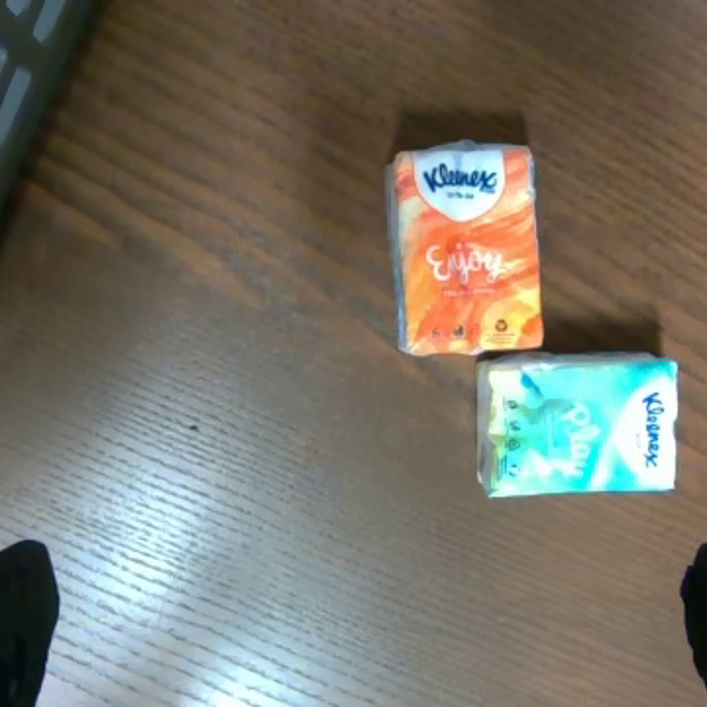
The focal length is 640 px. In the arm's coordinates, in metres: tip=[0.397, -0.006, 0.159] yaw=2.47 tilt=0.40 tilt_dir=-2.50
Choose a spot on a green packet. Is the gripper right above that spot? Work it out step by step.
Green packet: pixel (576, 411)
Spot straight below the gripper: (318, 410)
Offset right in the image ≈ 0.094 m
Offset up in the image ≈ 0.004 m
Image right, in the arm's axes = (cos(yaw), sin(yaw)) = (cos(2.47), sin(2.47)) = (-0.783, 0.622)
Image up, in the arm's axes = (-sin(yaw), cos(yaw)) = (-0.622, -0.783)
Move = offset right × image right + offset up × image up = 0.094 × (-0.783, 0.622) + 0.004 × (-0.622, -0.783) = (-0.076, 0.055) m
Target = tip + move = (0.397, -0.006) + (-0.076, 0.055) = (0.321, 0.049) m
Length of the move = √((-0.076)² + 0.055²) = 0.094 m
Lined up (within 0.02 m)? 0.094 ≥ 0.02, so no
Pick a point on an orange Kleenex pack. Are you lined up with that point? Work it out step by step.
Orange Kleenex pack: pixel (462, 183)
Spot straight below the gripper: (318, 410)
Offset right in the image ≈ 0.050 m
Offset up in the image ≈ 0.087 m
Image right, in the arm's axes = (cos(yaw), sin(yaw)) = (cos(2.47), sin(2.47)) = (-0.783, 0.622)
Image up, in the arm's axes = (-sin(yaw), cos(yaw)) = (-0.622, -0.783)
Move = offset right × image right + offset up × image up = 0.050 × (-0.783, 0.622) + 0.087 × (-0.622, -0.783) = (-0.093, -0.037) m
Target = tip + move = (0.397, -0.006) + (-0.093, -0.037) = (0.304, -0.043) m
Length of the move = √((-0.093)² + (-0.037)²) = 0.100 m
Lined up (within 0.02 m)? 0.100 ≥ 0.02, so no
